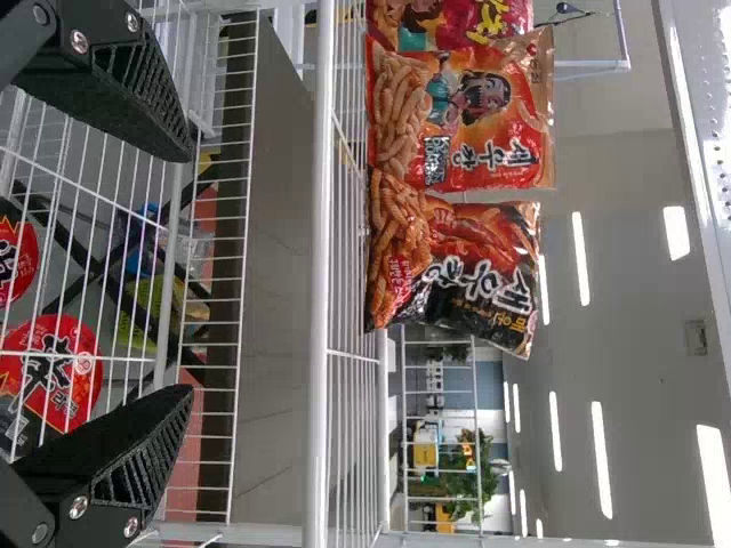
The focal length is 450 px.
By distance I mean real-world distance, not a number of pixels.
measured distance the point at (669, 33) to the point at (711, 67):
6.3 cm
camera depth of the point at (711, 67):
52.1 cm
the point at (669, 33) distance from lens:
53.4 cm
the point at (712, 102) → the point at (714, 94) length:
1.2 cm
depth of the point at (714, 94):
51.3 cm
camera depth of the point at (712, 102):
51.0 cm
